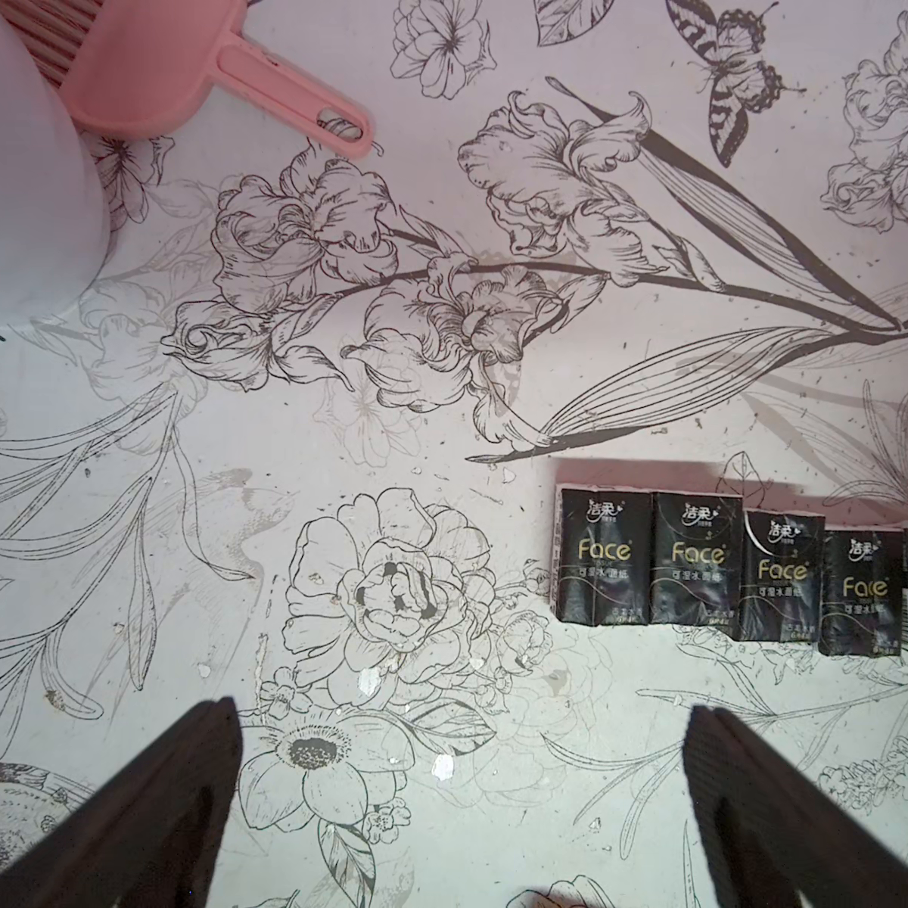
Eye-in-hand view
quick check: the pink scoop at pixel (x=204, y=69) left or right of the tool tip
Left.
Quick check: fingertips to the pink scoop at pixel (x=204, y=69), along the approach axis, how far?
23.5 centimetres.
